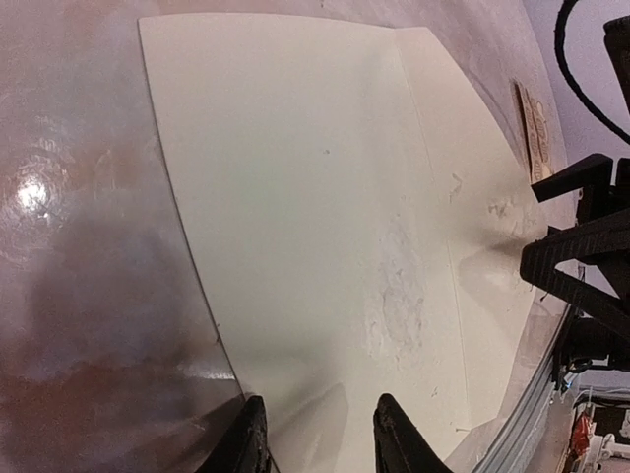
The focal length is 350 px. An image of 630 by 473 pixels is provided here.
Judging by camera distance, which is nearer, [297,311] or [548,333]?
[297,311]

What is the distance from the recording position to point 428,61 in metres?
0.165

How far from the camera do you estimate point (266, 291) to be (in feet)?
0.333

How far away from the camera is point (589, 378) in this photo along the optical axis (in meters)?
0.550

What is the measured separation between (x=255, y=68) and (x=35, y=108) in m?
0.067

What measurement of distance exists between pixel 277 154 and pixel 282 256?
3.2 cm

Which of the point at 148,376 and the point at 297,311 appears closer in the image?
the point at 148,376

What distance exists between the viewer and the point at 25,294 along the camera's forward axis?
5.9 centimetres

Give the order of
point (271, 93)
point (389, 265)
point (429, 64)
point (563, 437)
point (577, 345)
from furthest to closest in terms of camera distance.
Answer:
point (563, 437) > point (577, 345) > point (429, 64) > point (389, 265) > point (271, 93)

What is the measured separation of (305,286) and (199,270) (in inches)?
1.41

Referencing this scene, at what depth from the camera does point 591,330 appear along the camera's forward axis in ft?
1.213

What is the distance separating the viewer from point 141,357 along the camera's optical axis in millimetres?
77

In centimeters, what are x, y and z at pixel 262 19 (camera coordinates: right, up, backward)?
(-1.9, 7.6, -10.4)

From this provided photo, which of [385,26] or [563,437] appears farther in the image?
[563,437]

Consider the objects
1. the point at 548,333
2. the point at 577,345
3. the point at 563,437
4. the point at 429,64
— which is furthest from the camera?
the point at 563,437

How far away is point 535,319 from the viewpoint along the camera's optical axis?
0.288 meters

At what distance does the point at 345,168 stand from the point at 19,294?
0.109 m

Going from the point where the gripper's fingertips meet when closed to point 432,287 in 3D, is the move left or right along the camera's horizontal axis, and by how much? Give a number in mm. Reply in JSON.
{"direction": "right", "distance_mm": 53}

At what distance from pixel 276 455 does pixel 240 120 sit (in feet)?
0.353

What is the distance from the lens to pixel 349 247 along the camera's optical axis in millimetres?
124

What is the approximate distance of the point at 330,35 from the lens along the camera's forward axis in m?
0.124

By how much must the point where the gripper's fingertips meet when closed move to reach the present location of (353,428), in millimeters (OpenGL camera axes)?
(13, -24, -28)

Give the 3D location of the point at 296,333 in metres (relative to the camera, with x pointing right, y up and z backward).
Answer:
(-0.006, -0.031, -0.108)

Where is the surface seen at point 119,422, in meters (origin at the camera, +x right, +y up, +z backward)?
(-0.050, -0.047, -0.071)

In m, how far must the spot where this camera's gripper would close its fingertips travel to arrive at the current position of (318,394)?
0.018

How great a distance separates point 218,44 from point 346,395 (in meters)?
0.128

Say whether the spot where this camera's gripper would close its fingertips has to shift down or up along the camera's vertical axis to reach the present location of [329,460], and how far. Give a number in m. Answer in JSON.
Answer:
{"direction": "down", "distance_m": 0.034}
